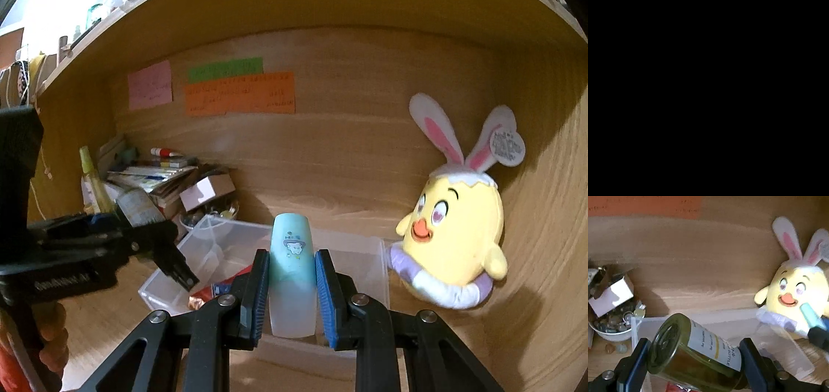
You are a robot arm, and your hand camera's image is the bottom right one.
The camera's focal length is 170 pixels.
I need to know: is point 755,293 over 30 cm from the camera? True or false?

True

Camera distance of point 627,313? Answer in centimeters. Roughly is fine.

27

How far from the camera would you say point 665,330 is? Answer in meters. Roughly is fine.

0.10

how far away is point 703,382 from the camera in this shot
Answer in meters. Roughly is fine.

0.09

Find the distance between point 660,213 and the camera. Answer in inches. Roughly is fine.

10

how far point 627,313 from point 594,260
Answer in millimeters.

120

